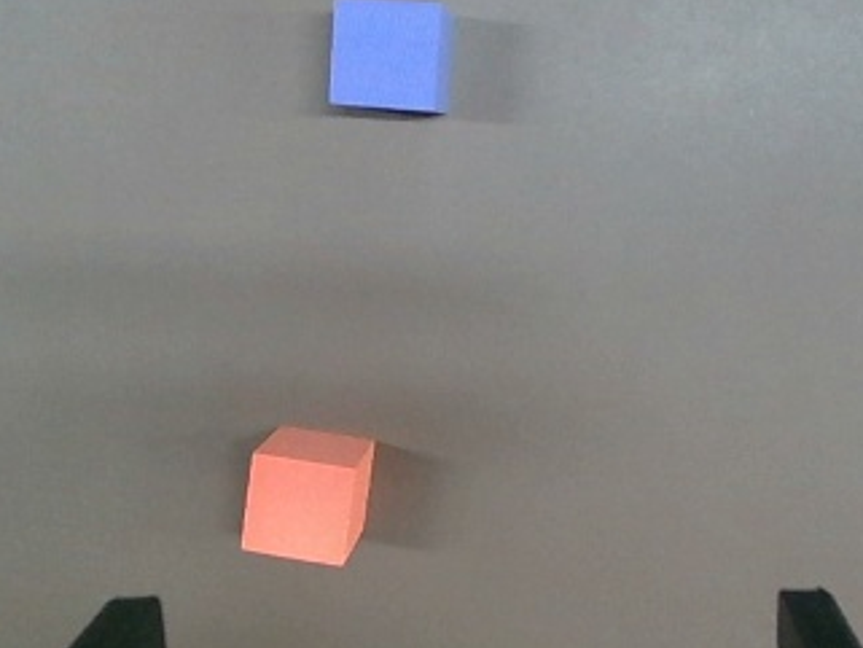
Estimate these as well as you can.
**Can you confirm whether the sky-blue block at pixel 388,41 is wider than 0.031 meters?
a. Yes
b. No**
a

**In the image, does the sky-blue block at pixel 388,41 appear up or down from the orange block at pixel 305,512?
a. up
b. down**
a

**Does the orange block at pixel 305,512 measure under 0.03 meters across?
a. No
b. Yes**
a

